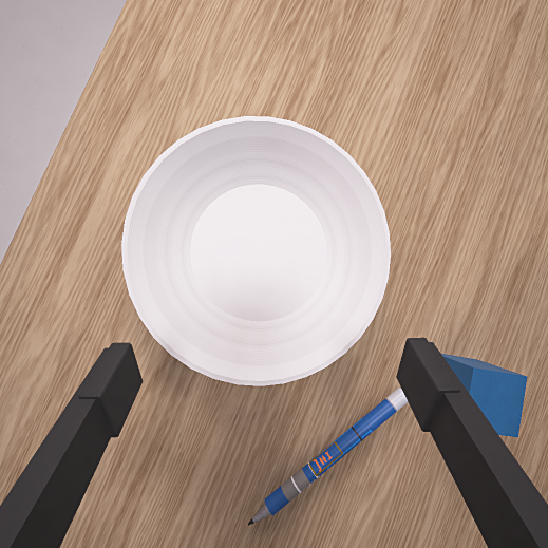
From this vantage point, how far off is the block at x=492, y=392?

Around 19.3 cm.

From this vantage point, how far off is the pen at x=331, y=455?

Around 20.8 cm.

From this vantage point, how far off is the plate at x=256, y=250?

Around 20.6 cm.

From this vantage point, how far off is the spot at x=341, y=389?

Around 21.9 cm.

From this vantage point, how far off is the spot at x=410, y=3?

Around 22.9 cm.

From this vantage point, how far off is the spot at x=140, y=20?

Around 19.9 cm.

